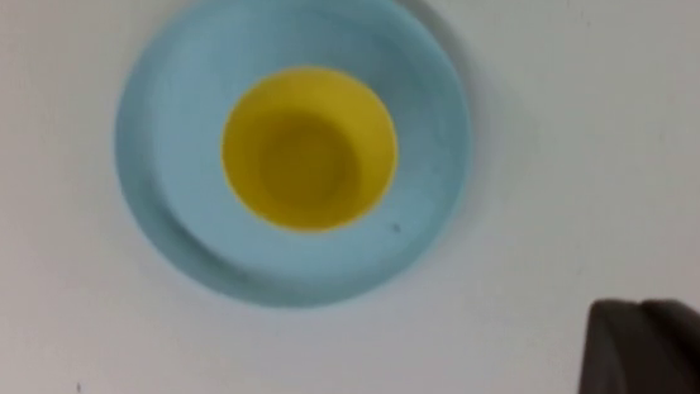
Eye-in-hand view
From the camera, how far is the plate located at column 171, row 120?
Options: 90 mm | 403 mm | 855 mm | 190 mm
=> 403 mm
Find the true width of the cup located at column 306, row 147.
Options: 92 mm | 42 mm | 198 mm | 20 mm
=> 92 mm
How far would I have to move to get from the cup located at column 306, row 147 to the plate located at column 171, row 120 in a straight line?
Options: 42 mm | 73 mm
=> 73 mm
